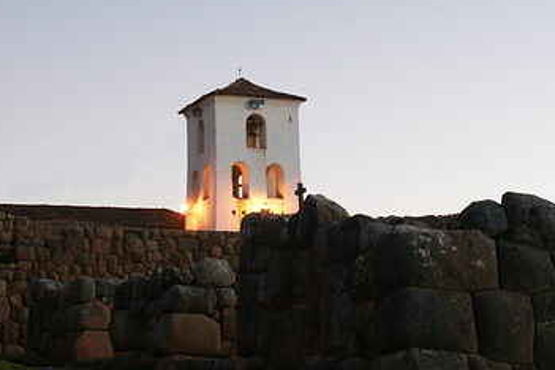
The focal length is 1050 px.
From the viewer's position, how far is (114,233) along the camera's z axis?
2209cm

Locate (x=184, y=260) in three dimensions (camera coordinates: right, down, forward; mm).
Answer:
(-2030, 1634, 22847)

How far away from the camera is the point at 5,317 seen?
1983 cm

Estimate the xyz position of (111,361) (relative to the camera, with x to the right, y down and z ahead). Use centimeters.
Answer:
(-219, 233, 1385)

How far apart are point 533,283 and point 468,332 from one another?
0.74m

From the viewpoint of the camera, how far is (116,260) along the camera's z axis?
21967 mm

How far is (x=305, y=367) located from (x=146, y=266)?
44.5ft

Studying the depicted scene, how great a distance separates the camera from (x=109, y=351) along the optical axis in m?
15.0

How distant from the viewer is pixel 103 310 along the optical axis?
15093 mm

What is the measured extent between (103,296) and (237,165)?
4649cm

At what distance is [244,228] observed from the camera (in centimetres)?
1078

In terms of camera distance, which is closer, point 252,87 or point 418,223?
point 418,223

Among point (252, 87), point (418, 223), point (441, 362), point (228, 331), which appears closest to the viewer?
point (441, 362)

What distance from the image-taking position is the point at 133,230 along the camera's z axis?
22.4m

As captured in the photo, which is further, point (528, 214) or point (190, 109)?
point (190, 109)

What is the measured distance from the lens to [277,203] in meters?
61.6

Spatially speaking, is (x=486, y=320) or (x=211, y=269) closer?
(x=486, y=320)

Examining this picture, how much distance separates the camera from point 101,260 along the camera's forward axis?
71.4ft

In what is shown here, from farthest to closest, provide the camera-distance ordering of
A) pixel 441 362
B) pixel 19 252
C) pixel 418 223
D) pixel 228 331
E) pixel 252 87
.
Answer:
pixel 252 87, pixel 19 252, pixel 228 331, pixel 418 223, pixel 441 362

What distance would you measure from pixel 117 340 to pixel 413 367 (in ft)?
24.4

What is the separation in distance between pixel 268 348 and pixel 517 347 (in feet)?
9.17

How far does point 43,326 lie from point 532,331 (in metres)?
10.2

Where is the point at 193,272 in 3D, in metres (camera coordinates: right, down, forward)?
(-1.03, 1.08, 12.93)
